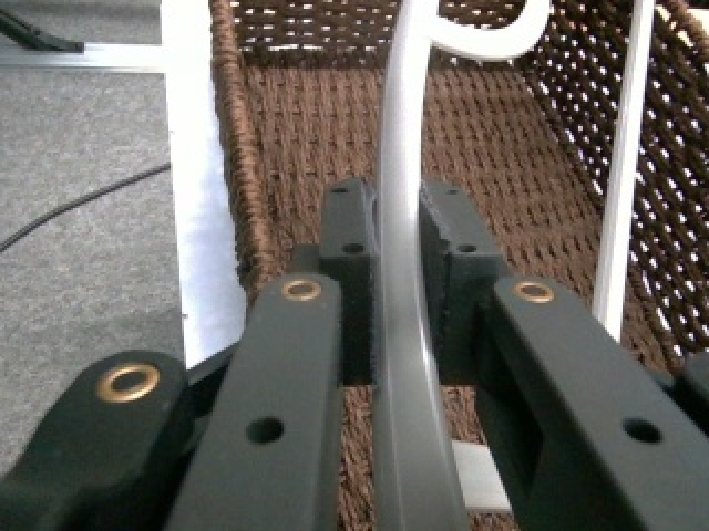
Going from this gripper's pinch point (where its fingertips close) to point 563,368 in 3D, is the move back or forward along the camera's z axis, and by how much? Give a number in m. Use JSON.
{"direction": "back", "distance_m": 0.045}

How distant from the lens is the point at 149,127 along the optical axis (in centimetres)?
115.2

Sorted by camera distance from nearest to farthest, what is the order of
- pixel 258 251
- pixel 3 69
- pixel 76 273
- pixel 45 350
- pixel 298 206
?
pixel 258 251
pixel 298 206
pixel 45 350
pixel 76 273
pixel 3 69

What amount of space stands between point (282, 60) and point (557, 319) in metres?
0.322

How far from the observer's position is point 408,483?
7.2 cm

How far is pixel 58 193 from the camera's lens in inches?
39.89

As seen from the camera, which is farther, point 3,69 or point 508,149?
point 3,69

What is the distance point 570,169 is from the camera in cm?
35.7

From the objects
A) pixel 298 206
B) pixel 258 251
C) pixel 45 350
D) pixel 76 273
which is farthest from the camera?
pixel 76 273

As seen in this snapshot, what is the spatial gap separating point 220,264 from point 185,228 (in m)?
0.030

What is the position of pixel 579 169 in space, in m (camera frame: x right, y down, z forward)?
(0.167, -0.072, 0.353)

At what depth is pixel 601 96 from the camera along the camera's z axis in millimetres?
332

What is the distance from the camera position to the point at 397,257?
95 millimetres

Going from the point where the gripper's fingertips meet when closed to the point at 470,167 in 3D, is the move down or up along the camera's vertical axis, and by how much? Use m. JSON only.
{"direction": "up", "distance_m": 0.064}

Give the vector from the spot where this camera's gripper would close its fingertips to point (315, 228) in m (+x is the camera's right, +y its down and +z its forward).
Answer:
(-0.029, -0.017, 0.171)

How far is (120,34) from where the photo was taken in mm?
1262

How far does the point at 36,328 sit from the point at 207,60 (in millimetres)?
760

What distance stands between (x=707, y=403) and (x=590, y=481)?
0.89 inches

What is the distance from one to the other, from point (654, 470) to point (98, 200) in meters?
1.146

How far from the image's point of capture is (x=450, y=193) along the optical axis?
0.355 ft

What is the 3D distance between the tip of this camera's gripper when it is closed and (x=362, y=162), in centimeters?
21.4

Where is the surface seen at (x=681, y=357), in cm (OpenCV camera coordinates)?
(19.9, 5.6, 28.7)

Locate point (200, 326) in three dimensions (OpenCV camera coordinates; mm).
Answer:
(-77, 31, 242)

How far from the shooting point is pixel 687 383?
64mm

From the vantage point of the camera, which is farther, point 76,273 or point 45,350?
point 76,273

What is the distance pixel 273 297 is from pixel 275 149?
23.9 cm

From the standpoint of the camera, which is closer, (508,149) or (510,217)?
(510,217)
